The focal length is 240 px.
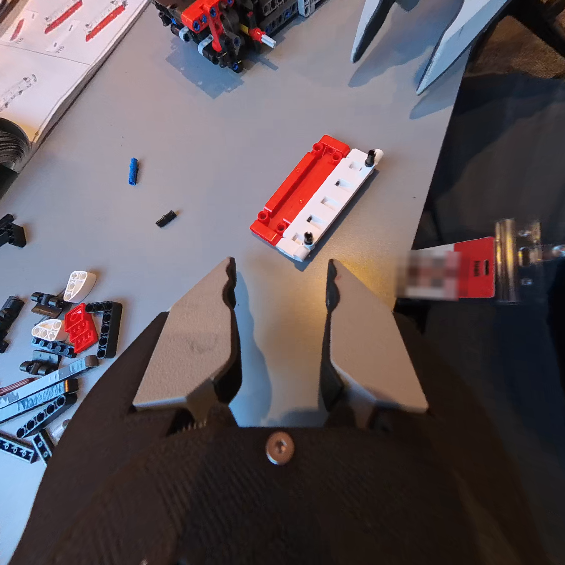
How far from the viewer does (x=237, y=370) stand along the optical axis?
0.247 ft

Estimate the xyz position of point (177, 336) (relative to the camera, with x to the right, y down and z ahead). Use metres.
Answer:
(-0.036, 0.018, 0.081)

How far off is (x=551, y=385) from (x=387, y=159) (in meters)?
0.199

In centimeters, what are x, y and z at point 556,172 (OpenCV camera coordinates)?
(19.8, -7.9, 17.1)

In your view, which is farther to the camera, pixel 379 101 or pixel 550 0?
pixel 550 0

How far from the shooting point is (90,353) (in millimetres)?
170

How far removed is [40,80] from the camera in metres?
0.265

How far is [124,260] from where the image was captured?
18.6 centimetres

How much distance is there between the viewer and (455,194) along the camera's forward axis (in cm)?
17.7

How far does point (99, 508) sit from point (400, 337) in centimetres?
8.5

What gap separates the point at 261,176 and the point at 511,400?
0.255m

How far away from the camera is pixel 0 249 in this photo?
0.702 feet

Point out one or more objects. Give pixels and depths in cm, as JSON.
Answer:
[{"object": "panel", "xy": [315, 195], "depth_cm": 16.3}, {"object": "open instruction booklet", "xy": [45, 55], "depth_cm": 27.9}, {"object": "blue pin", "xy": [132, 171], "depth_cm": 20.2}, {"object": "loose black pin", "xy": [166, 219], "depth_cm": 18.4}]

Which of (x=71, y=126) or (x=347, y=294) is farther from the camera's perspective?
(x=71, y=126)

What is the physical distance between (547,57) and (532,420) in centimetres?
143.7

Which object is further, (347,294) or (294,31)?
(294,31)

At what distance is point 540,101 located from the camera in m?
0.182

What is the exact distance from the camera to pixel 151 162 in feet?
0.683
